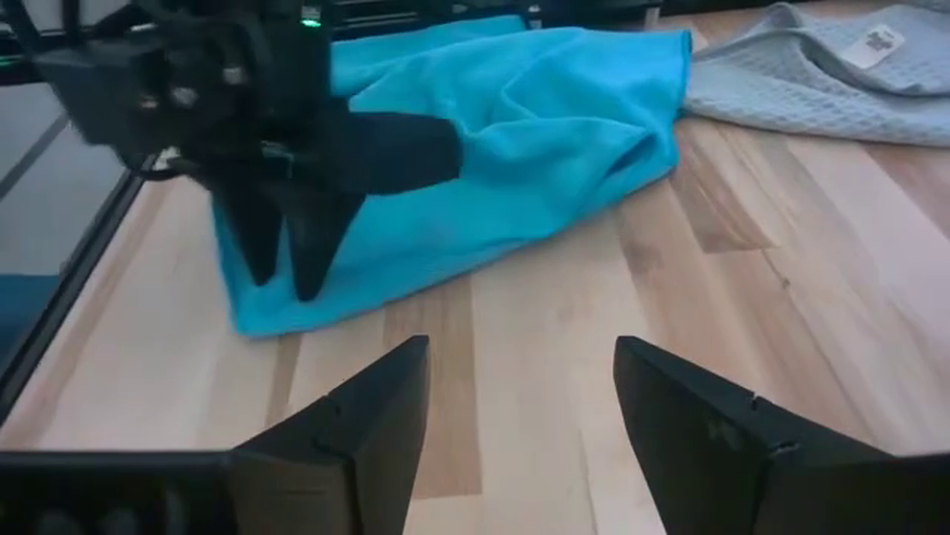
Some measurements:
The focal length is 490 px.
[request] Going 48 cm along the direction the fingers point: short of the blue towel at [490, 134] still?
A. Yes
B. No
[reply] B
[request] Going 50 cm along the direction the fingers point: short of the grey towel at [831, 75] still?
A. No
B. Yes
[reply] A
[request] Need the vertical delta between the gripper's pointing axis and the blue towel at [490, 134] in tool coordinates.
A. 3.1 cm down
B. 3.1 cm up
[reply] B
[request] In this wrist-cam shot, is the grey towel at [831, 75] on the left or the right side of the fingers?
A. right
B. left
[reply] A
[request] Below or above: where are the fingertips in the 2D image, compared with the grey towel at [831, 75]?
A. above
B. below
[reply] B
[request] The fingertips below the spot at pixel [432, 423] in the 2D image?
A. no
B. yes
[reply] A
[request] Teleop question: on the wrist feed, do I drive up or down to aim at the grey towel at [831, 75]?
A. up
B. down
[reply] A
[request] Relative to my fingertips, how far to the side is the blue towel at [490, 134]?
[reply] 0.3 cm left
